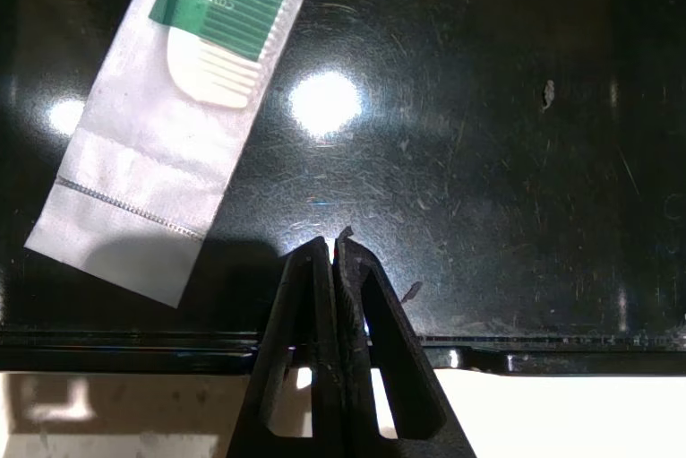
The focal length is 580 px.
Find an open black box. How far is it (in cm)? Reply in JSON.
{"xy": [514, 183], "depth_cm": 14.8}
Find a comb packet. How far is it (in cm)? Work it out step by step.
Location: (157, 127)
Opposite edges: (98, 72), (248, 134)
Span in the image = √((248 − 98)² + (134 − 72)²) = 162 px
Real span ≈ 4.1 cm
Depth = focal length × real span / span in the image = 580 × 4.1 / 162 = 14.7 cm
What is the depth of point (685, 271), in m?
0.149
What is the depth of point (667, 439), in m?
0.153
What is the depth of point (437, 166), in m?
0.148
